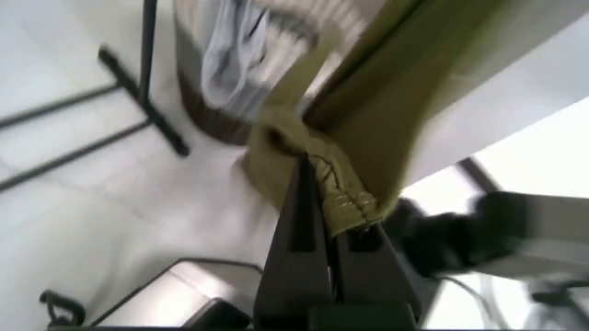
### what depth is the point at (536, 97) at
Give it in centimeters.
52.8 cm

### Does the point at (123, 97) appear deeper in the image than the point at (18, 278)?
Yes

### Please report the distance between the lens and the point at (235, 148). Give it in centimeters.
98.1 cm

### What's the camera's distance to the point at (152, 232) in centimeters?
76.7 cm

